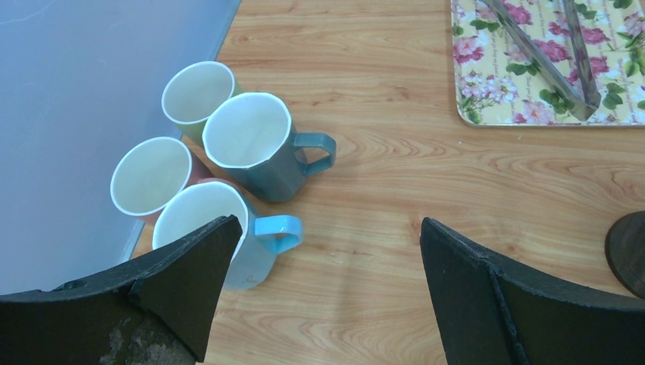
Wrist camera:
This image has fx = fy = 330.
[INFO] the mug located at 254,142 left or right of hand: left
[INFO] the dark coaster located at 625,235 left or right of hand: right
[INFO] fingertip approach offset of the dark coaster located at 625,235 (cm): 7.5
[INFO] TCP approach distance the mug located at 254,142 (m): 0.175
